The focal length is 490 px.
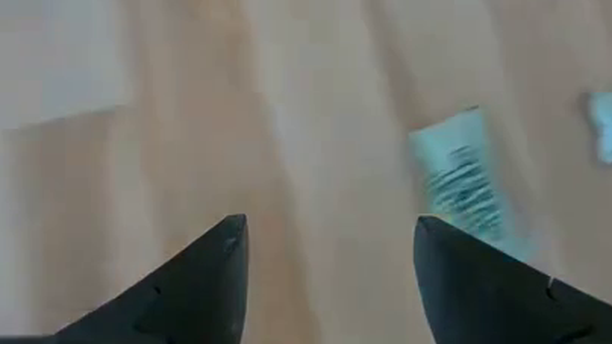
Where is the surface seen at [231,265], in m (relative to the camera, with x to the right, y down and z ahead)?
(-0.013, 0.016, 0.084)

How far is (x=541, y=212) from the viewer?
18.1 centimetres

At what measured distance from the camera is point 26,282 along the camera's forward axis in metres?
0.152

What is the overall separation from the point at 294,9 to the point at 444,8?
5.7 centimetres

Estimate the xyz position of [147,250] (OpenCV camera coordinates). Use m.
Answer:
(-0.052, 0.025, 0.159)

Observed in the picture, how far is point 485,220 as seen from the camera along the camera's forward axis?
0.176 meters

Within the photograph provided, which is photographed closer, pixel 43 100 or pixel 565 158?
pixel 43 100

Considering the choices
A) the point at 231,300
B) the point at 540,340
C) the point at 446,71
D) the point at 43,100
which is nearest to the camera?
the point at 540,340

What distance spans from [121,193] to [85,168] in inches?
0.56

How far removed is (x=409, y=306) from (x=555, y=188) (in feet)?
0.229

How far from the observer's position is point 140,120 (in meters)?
0.162

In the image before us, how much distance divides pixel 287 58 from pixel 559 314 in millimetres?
128

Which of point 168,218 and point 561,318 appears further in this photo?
point 168,218

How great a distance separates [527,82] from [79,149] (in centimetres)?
16.2

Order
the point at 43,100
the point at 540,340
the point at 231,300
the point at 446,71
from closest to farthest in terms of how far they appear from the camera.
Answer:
the point at 540,340, the point at 231,300, the point at 43,100, the point at 446,71

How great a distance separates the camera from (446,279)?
91 millimetres

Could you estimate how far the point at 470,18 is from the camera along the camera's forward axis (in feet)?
0.604

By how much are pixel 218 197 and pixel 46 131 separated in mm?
61

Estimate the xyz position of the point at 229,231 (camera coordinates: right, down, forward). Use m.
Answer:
(-0.015, 0.012, 0.097)

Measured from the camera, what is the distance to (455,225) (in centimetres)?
17.4

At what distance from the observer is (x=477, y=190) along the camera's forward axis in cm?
17.7

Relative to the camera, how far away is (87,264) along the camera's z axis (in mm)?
155

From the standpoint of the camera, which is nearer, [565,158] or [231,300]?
[231,300]
